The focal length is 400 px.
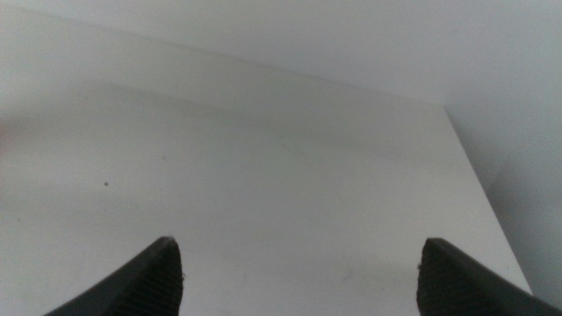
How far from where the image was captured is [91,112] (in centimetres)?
41.9

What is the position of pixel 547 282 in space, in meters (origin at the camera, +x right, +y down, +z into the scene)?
(0.337, 0.158, 0.503)

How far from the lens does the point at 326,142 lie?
472mm

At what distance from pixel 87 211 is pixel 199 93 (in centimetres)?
23.3

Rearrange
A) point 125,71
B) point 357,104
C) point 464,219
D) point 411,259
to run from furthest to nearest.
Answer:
1. point 357,104
2. point 125,71
3. point 464,219
4. point 411,259

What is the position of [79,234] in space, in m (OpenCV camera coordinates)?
(-0.148, 0.057, 0.294)

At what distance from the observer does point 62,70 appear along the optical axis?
1.547ft

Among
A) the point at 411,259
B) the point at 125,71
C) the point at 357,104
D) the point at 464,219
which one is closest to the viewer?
the point at 411,259

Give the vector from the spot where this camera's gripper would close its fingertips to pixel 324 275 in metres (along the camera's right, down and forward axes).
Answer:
(0.027, 0.061, 0.192)

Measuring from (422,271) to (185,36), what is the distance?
1.907 ft

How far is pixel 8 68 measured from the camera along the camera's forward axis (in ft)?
1.465

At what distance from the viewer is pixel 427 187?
1.443 feet

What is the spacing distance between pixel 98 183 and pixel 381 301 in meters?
0.249

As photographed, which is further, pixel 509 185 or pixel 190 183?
pixel 509 185

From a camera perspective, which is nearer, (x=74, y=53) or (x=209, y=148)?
(x=209, y=148)

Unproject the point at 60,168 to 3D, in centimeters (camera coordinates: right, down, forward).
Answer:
(-19.1, 0.9, 34.5)

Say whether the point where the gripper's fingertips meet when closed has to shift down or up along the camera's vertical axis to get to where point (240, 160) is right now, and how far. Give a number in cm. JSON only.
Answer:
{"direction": "up", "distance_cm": 2.8}

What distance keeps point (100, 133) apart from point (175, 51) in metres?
0.236

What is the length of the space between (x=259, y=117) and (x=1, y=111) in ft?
0.873

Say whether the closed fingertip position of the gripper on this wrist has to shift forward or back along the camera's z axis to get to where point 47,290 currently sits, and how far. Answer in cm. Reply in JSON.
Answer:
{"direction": "forward", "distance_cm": 13.6}

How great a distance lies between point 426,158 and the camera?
493 mm

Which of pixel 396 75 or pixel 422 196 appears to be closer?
pixel 422 196

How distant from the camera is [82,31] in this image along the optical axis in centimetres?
57.0

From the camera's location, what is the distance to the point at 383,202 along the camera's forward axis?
0.401 m

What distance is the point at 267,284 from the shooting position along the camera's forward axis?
29.3cm

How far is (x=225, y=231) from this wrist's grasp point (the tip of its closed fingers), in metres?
0.216

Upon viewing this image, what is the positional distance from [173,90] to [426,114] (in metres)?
0.372
